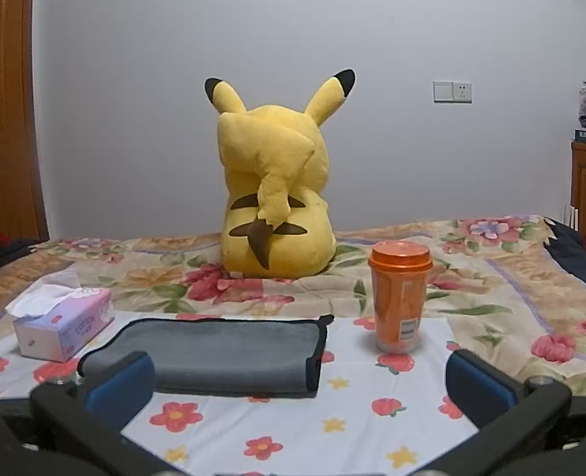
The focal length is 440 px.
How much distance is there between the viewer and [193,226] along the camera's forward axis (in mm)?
1988

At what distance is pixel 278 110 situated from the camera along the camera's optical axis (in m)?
0.91

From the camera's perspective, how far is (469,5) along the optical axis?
161.7 centimetres

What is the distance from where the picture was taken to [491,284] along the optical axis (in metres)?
0.79

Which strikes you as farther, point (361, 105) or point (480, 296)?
point (361, 105)

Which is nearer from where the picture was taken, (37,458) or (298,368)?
(37,458)

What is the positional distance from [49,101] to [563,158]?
2.46m

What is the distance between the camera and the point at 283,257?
2.848ft

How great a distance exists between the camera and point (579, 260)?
2.850 feet

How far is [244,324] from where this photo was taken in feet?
2.10

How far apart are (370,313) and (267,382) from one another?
295mm

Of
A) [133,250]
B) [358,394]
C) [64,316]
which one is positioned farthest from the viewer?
[133,250]

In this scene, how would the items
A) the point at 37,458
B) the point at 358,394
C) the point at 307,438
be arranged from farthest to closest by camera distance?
the point at 358,394 > the point at 307,438 > the point at 37,458

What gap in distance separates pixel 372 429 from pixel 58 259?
0.91m

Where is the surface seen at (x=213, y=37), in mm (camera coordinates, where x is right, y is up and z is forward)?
(-349, 870, 1763)

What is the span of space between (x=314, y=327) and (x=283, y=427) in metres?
0.22

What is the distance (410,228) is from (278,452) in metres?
0.85

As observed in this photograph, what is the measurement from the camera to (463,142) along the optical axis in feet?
5.83

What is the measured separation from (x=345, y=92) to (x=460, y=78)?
1.01 meters

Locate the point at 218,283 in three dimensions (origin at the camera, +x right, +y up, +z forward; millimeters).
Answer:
(-146, -89, 859)

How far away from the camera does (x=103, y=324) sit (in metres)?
0.65

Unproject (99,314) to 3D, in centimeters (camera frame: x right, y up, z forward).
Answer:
(-30.2, -11.6, 63.5)

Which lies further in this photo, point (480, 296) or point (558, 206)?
point (558, 206)
